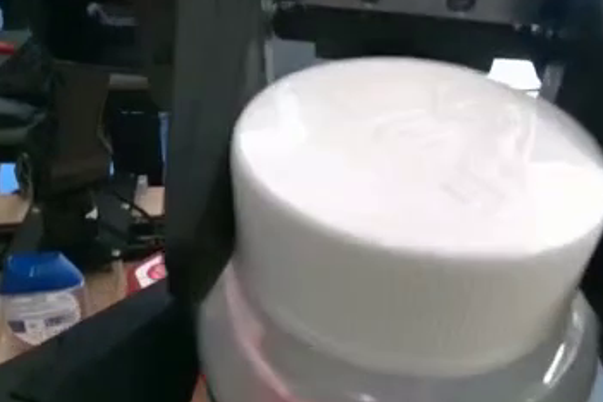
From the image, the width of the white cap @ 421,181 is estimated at 4.4 cm.
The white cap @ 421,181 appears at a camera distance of 6.4 cm.
